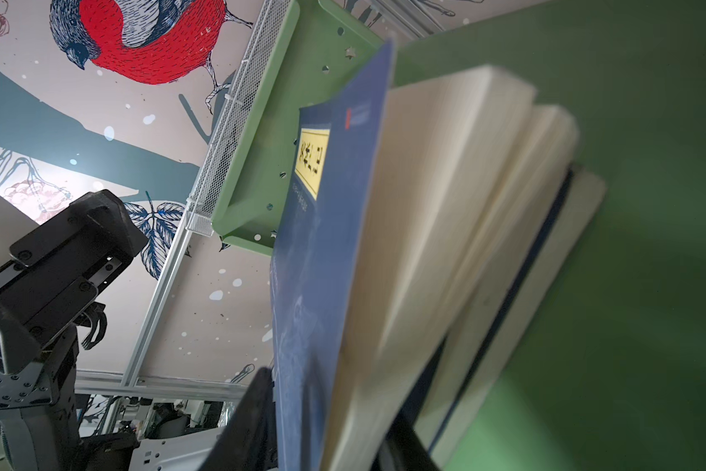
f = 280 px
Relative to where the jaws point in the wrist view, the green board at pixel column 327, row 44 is four inches up.
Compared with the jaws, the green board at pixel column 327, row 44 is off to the right.
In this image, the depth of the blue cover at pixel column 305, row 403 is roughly three inches.
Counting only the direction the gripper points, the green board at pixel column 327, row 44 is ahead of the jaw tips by eight inches.
